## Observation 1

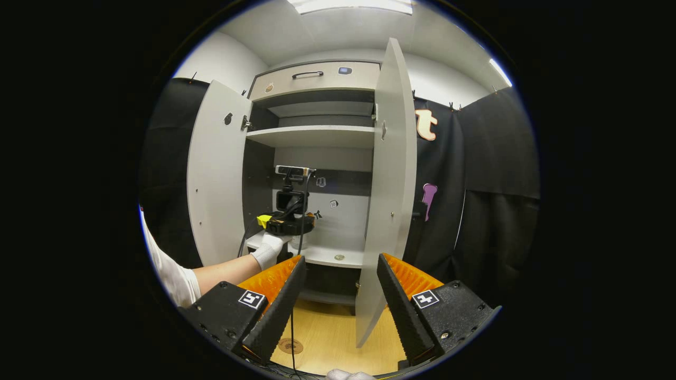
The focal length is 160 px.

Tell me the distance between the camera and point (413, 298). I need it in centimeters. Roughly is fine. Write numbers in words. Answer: Seven centimetres.
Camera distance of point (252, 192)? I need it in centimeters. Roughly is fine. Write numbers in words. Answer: Fifty-eight centimetres.
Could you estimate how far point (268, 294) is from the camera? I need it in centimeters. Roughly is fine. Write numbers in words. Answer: Eight centimetres.
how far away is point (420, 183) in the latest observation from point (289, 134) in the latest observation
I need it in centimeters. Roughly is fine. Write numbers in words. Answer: Eighty-two centimetres.
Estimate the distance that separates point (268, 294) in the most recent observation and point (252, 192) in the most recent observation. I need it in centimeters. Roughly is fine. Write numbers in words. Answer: Fifty-nine centimetres.
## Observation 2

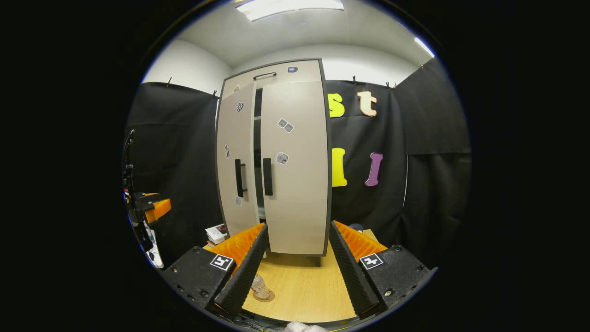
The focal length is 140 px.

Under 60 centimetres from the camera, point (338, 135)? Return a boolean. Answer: False
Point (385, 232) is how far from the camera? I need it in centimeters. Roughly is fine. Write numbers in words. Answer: Ninety-seven centimetres.
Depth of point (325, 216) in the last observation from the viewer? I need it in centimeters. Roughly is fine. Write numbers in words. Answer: Forty-seven centimetres.
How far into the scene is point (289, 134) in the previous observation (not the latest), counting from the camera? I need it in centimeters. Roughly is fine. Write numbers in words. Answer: Forty-seven centimetres.
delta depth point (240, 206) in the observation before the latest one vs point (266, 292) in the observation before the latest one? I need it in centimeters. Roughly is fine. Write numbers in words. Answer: Forty-two centimetres.
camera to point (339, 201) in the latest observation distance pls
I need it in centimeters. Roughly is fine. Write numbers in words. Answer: One hundred one centimetres.
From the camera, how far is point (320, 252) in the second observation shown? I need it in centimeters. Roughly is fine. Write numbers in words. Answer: Forty-nine centimetres.
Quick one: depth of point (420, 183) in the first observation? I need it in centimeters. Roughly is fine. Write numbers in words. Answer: Ninety-one centimetres.
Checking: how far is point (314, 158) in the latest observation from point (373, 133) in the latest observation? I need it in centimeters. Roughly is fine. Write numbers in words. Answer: Seventy-eight centimetres.
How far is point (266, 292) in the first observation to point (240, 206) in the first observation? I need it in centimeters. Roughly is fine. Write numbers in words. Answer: Fifty-three centimetres.
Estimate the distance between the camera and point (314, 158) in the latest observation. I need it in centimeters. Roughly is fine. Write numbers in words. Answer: Forty-four centimetres.
